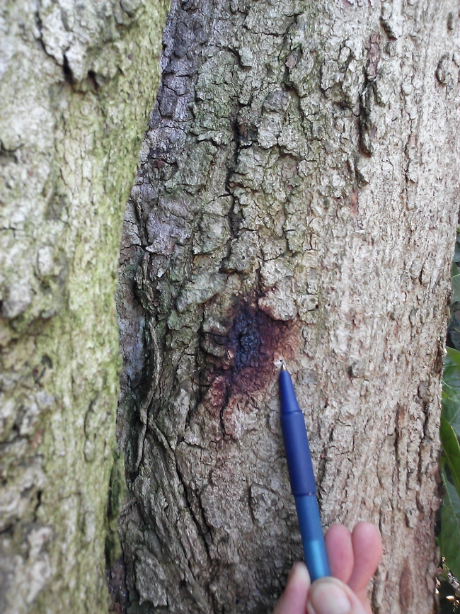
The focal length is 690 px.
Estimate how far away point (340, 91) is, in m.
0.328
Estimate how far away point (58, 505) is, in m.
0.247
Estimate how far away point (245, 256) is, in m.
0.320
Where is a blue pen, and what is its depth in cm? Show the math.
Pixel: (303, 479)
Edge pixels: (282, 366), (320, 576)
Size in pixels = sqrt((320 - 282)^2 + (576 - 366)^2) = 213 px
Real size ≈ 9.4 cm
Depth = focal length * real size / size in pixels = 690 * 9.4 / 213 = 30.5 cm
